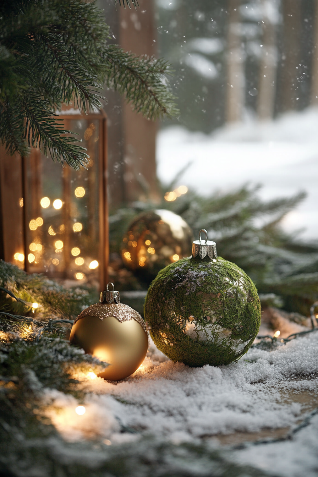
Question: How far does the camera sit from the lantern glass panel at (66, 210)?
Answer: around 26.5 inches

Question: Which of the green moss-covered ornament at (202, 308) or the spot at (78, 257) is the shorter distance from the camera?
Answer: the green moss-covered ornament at (202, 308)

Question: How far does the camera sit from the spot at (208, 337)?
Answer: around 20.9 inches

